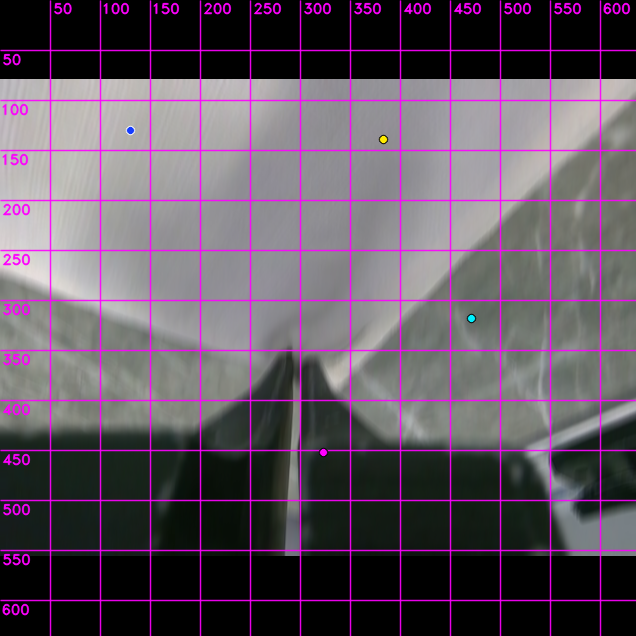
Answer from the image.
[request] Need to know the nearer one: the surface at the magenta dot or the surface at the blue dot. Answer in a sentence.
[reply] Of the surface at the magenta dot and the surface at the blue dot, the one in front from the camera's view is the surface at the magenta dot.
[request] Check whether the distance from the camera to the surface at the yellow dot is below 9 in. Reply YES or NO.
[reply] YES
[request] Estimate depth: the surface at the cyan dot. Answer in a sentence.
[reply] The depth at the surface at the cyan dot is 5.5 in.
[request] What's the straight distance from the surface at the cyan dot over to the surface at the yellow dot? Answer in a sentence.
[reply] The vector from the surface at the cyan dot to the surface at the yellow dot has a length of 2.9 in.
